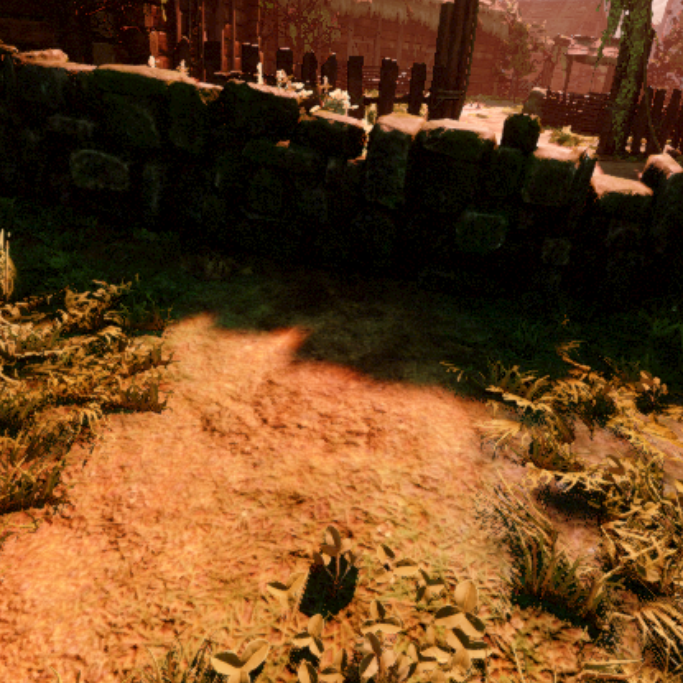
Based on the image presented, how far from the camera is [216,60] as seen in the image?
7.57m

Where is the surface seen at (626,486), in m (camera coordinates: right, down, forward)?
(1.06, 0.53, 1.94)

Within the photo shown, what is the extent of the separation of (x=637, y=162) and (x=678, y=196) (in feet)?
26.7

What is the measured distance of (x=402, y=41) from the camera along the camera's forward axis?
2220 cm

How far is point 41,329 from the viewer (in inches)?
103

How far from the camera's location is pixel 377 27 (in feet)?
70.2

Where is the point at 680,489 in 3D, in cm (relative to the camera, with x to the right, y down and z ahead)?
(125, 54, 191)

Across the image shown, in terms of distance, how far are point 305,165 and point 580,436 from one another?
7.39 ft

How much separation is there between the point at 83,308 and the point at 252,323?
826 millimetres

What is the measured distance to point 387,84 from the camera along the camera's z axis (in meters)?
8.65

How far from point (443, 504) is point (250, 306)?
1656 millimetres

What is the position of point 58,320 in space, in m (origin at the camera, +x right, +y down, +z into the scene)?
(-1.44, -0.13, 2.87)

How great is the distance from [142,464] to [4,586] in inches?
19.8

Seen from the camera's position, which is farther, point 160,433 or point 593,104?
point 593,104

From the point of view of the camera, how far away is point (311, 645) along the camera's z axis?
1.51 metres

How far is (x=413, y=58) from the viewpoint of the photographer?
22.9 m

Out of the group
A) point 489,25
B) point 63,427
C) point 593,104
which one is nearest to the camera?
point 63,427

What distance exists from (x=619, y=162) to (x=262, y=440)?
983cm

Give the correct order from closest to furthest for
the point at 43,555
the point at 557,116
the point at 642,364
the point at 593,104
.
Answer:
the point at 43,555 < the point at 642,364 < the point at 593,104 < the point at 557,116

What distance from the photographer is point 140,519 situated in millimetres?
1888

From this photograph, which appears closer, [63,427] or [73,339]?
[63,427]

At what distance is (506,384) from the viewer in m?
2.41

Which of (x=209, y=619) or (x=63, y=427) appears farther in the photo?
(x=63, y=427)
